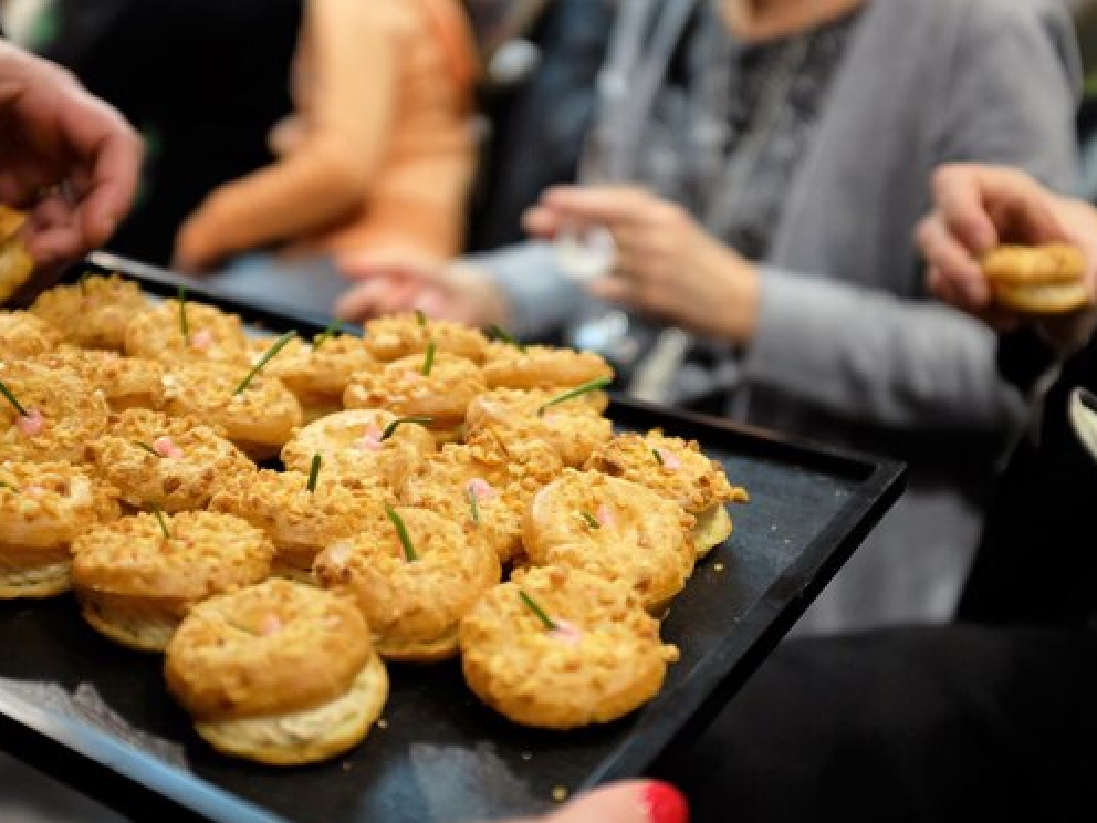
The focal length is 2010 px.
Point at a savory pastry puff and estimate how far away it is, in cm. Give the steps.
Location: (277, 673)
Endpoints: (166, 651), (388, 693)
Size in pixels = sqrt((388 - 166)^2 + (693 - 651)^2) = 226 px
Real size: about 5.2 cm
Depth = focal length * real size / size in pixels = 2010 * 5.2 / 226 = 46.2 cm
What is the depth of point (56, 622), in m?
0.510
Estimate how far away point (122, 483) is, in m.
0.532
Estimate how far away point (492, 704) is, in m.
0.473
